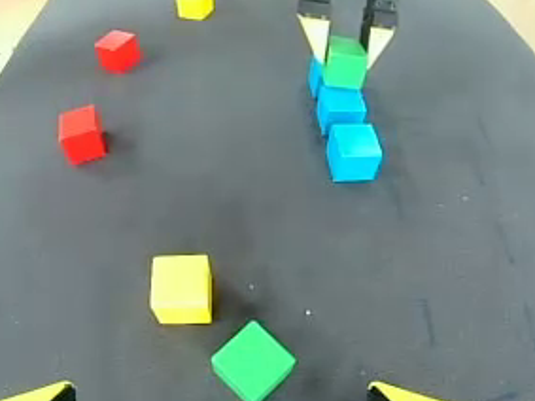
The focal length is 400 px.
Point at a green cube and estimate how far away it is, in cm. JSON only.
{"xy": [254, 366], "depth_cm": 18.6}
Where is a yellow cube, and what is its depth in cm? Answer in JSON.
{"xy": [178, 277], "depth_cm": 21.0}
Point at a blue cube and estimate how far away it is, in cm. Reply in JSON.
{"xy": [356, 150], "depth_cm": 25.2}
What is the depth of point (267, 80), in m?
0.333
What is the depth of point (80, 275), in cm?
24.7
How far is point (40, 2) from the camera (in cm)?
206.9
